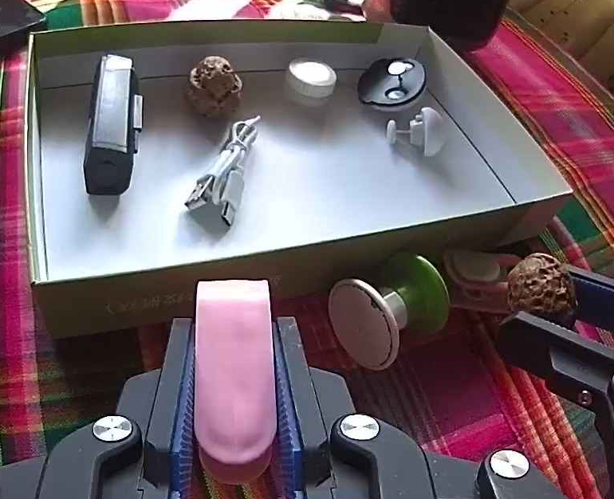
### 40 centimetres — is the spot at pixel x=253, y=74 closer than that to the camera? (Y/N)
Y.

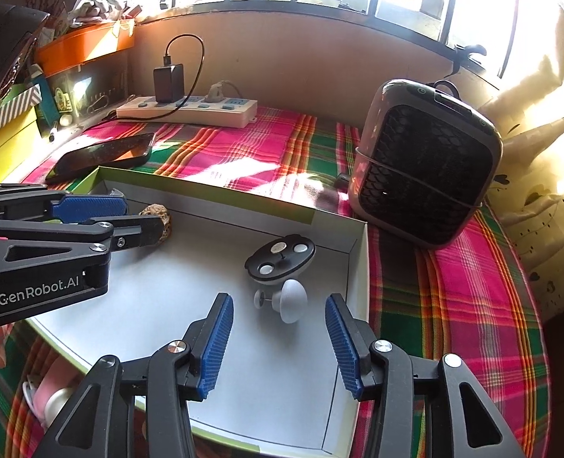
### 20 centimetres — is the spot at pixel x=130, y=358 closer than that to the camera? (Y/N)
Y.

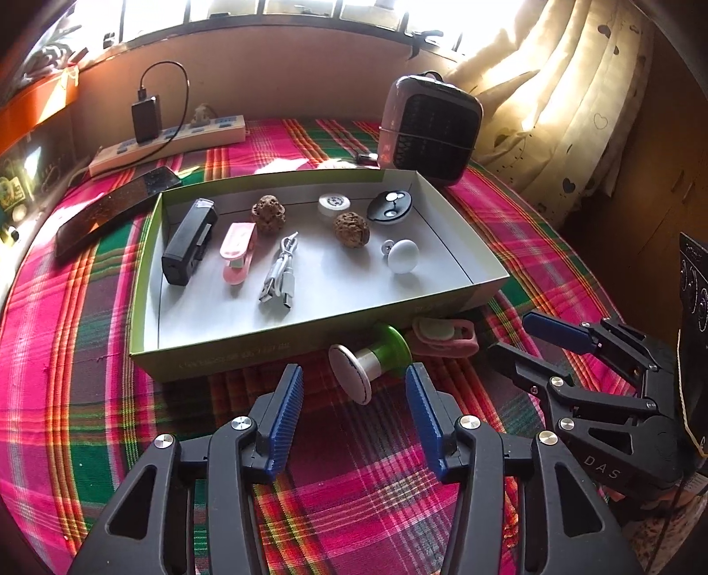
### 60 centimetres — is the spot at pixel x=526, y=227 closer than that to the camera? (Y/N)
Y.

